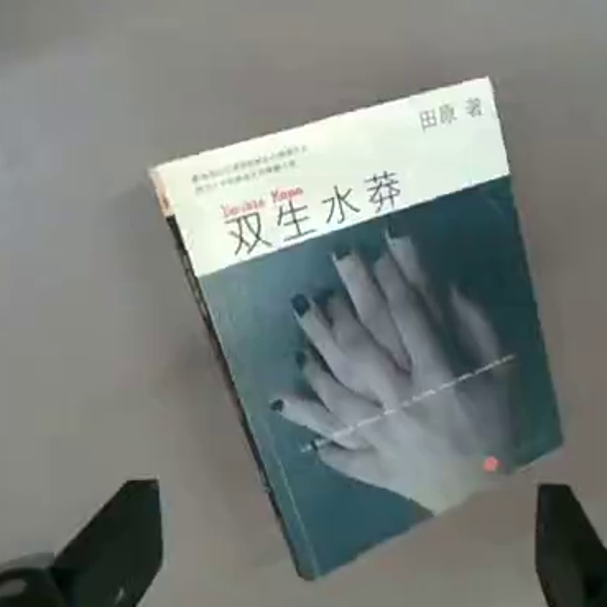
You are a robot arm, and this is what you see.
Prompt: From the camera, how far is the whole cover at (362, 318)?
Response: 312 mm

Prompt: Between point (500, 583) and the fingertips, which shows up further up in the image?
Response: the fingertips

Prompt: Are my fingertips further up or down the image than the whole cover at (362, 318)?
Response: down

